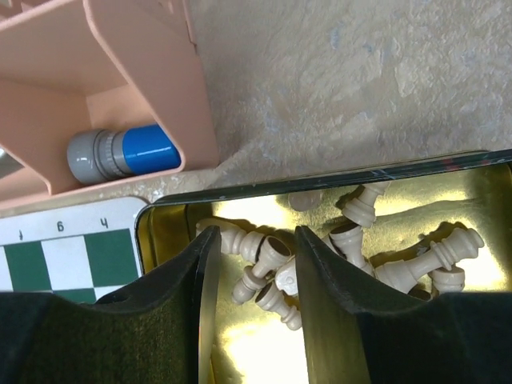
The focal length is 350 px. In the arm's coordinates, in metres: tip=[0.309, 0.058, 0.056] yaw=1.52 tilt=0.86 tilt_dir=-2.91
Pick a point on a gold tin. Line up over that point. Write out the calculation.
Gold tin: pixel (502, 192)
Where the gripper would land: (282, 219)
Gap right in the image ≈ 0.105 m
Gap up in the image ≈ 0.016 m
Image right, in the arm's axes = (cos(yaw), sin(yaw)) = (cos(1.52), sin(1.52)) = (0.051, 0.999)
Image up, in the arm's axes = (-sin(yaw), cos(yaw)) = (-0.999, 0.051)
Move = gap right × image right + gap up × image up = 0.105 × (0.051, 0.999) + 0.016 × (-0.999, 0.051) = (-0.011, 0.106) m
Goal = tip + move = (0.309, 0.058) + (-0.011, 0.106) = (0.298, 0.164) m
Length of the move = √((-0.011)² + 0.106²) = 0.107 m
Lined up before the move (within 0.02 m)? 0.107 ≥ 0.02, so no
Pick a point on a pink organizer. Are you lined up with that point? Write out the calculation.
Pink organizer: pixel (55, 68)
Where the gripper would land: (282, 219)
Gap right in the image ≈ -0.100 m
Gap up in the image ≈ 0.077 m
Image right, in the arm's axes = (cos(yaw), sin(yaw)) = (cos(1.52), sin(1.52)) = (0.051, 0.999)
Image up, in the arm's axes = (-sin(yaw), cos(yaw)) = (-0.999, 0.051)
Move = gap right × image right + gap up × image up = -0.100 × (0.051, 0.999) + 0.077 × (-0.999, 0.051) = (-0.082, -0.096) m
Goal = tip + move = (0.309, 0.058) + (-0.082, -0.096) = (0.227, -0.038) m
Length of the move = √((-0.082)² + (-0.096)²) = 0.126 m
Lined up (within 0.02 m)? 0.126 ≥ 0.02, so no
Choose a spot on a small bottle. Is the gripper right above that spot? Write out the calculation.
Small bottle: pixel (109, 155)
Where the gripper would land: (282, 219)
Gap right in the image ≈ -0.087 m
Gap up in the image ≈ 0.036 m
Image right, in the arm's axes = (cos(yaw), sin(yaw)) = (cos(1.52), sin(1.52)) = (0.051, 0.999)
Image up, in the arm's axes = (-sin(yaw), cos(yaw)) = (-0.999, 0.051)
Move = gap right × image right + gap up × image up = -0.087 × (0.051, 0.999) + 0.036 × (-0.999, 0.051) = (-0.040, -0.085) m
Goal = tip + move = (0.309, 0.058) + (-0.040, -0.085) = (0.269, -0.027) m
Length of the move = √((-0.040)² + (-0.085)²) = 0.094 m
Lined up (within 0.02 m)? 0.094 ≥ 0.02, so no
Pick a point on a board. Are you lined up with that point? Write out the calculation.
Board: pixel (62, 251)
Where the gripper would land: (282, 219)
Gap right in the image ≈ -0.155 m
Gap up in the image ≈ -0.028 m
Image right, in the arm's axes = (cos(yaw), sin(yaw)) = (cos(1.52), sin(1.52)) = (0.051, 0.999)
Image up, in the arm's axes = (-sin(yaw), cos(yaw)) = (-0.999, 0.051)
Move = gap right × image right + gap up × image up = -0.155 × (0.051, 0.999) + (-0.028) × (-0.999, 0.051) = (0.020, -0.156) m
Goal = tip + move = (0.309, 0.058) + (0.020, -0.156) = (0.329, -0.098) m
Length of the move = √(0.020² + (-0.156)²) = 0.157 m
Lined up (within 0.02 m)? 0.157 ≥ 0.02, so no
